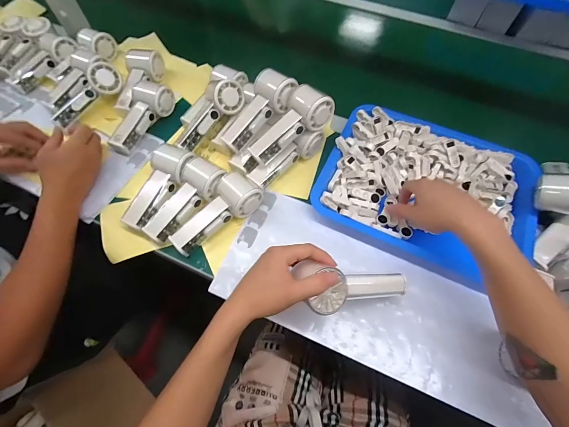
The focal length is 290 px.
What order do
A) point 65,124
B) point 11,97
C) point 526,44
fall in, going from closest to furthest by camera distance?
point 65,124, point 11,97, point 526,44

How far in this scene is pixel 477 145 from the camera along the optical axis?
519mm

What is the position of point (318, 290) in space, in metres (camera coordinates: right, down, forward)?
(0.037, 0.083, 0.313)

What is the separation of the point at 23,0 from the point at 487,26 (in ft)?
3.898

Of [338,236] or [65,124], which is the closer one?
[338,236]

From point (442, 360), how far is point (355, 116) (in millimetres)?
414

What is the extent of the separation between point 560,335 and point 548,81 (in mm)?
814

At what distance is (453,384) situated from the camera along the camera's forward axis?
0.377 metres

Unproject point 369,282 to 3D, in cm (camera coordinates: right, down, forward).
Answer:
(12.0, 9.6, 40.6)

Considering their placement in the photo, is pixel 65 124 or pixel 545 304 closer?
pixel 545 304

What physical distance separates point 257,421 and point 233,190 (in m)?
0.391

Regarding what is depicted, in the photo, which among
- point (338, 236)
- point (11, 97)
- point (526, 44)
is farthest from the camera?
point (526, 44)

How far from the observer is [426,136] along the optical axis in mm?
529

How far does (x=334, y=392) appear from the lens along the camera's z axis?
0.559 meters

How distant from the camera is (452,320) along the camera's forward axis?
411 millimetres

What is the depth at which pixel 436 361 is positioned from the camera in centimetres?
39.2

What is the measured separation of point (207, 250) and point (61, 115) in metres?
0.390

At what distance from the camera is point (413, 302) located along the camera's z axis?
421mm

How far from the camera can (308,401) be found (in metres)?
0.506

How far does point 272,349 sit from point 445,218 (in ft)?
1.331

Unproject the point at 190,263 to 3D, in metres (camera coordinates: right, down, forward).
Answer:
(-0.145, 0.077, 0.447)

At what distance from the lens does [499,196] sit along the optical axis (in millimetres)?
480

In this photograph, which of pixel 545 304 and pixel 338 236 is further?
pixel 338 236
